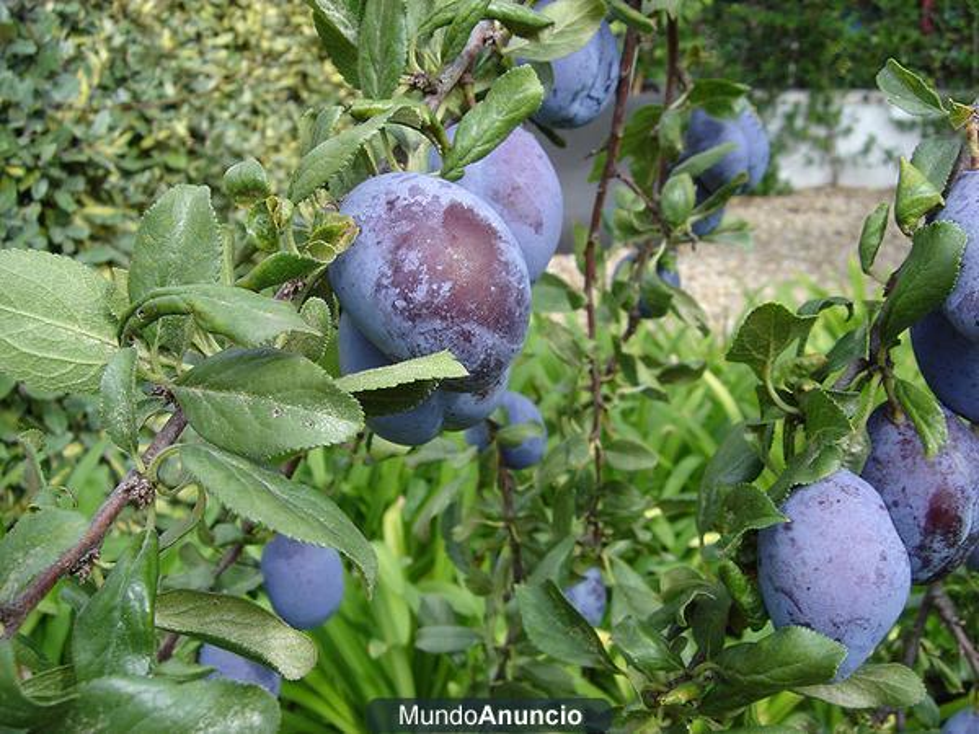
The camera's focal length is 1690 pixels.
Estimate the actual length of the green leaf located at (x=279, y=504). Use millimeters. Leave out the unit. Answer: 48
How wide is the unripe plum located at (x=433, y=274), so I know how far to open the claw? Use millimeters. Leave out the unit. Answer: 43
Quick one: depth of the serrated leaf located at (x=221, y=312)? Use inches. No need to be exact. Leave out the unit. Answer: 14
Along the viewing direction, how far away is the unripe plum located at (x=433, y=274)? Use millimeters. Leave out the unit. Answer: 404
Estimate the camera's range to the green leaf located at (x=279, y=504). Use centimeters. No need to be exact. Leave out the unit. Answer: 36
